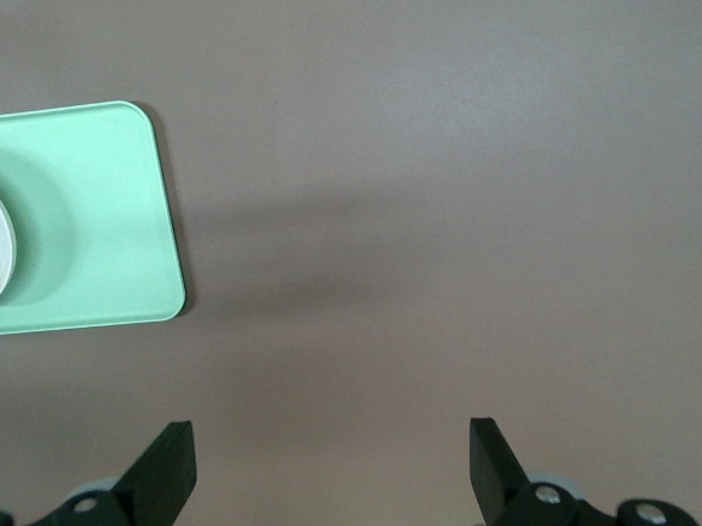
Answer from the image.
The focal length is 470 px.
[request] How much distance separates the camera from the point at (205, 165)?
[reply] 55.0 centimeters
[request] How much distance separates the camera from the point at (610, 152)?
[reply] 50.9 centimeters
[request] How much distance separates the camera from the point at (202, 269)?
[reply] 58.3 centimeters
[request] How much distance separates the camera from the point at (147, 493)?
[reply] 11.9 centimeters
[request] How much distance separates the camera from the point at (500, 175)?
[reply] 52.5 centimeters
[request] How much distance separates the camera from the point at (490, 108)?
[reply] 50.8 centimeters
